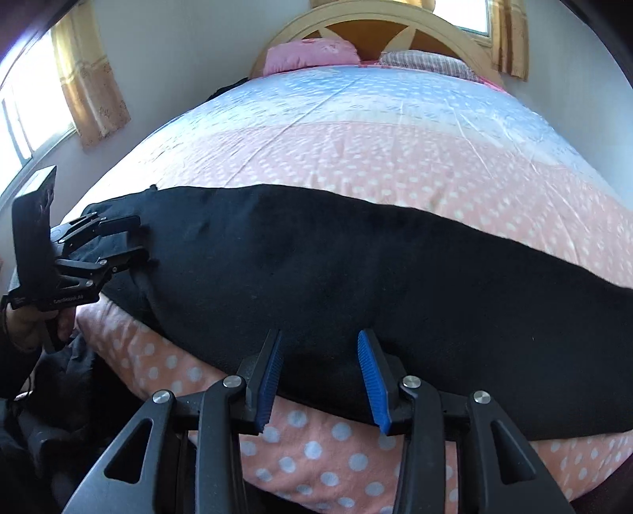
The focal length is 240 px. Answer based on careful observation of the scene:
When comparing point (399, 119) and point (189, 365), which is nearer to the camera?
point (189, 365)

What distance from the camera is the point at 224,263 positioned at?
0.558 ft

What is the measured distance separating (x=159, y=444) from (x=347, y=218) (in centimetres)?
16.8

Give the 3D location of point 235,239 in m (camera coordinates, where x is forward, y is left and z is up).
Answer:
(0.181, 0.064, 0.025)

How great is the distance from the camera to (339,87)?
57.9 centimetres

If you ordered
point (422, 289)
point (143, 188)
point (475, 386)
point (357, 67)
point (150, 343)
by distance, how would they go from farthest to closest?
point (357, 67)
point (143, 188)
point (150, 343)
point (422, 289)
point (475, 386)

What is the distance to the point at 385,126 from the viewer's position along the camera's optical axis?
0.331 m

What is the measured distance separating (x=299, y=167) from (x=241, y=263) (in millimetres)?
154

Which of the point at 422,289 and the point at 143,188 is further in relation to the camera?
the point at 143,188

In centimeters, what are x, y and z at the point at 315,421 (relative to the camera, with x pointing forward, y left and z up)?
(11.6, 0.2, -8.3)

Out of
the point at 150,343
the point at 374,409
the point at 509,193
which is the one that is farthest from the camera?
the point at 509,193

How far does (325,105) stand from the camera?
1.468ft

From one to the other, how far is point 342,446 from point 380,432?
2.1 cm

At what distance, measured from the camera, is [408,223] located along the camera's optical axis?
15.9 cm

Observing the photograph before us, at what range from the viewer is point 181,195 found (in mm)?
248

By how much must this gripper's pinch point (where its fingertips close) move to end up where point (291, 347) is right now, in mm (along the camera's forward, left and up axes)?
(-2, 15, -4)

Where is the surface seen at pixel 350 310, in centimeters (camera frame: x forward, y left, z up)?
(13.2, -1.8, -2.1)

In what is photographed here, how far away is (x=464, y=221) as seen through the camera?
6.69 inches

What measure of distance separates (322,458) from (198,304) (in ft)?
0.415

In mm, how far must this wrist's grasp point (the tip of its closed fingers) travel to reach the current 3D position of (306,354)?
12

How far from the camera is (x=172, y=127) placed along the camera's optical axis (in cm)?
65.9

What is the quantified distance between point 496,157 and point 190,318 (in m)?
0.416

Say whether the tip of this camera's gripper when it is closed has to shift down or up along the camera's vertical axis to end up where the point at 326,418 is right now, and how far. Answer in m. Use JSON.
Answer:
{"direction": "down", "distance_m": 0.044}

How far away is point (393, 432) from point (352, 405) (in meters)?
0.051

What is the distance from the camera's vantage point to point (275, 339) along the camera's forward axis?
10.1cm

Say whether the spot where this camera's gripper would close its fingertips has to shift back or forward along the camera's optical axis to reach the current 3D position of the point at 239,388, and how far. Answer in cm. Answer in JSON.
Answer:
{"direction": "back", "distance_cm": 5.8}

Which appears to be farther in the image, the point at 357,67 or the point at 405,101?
the point at 357,67
